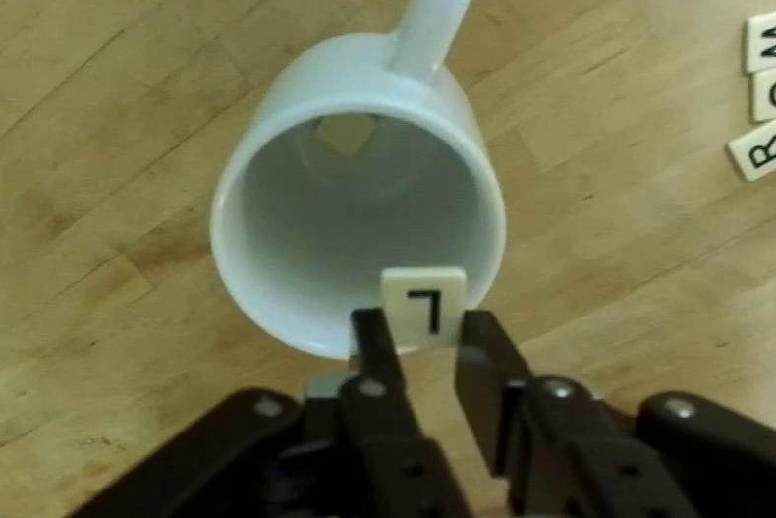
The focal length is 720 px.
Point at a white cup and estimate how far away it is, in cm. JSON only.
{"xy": [359, 214], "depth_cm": 28.6}
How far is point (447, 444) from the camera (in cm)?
36.9
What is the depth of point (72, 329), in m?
0.361
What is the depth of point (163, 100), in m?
0.291
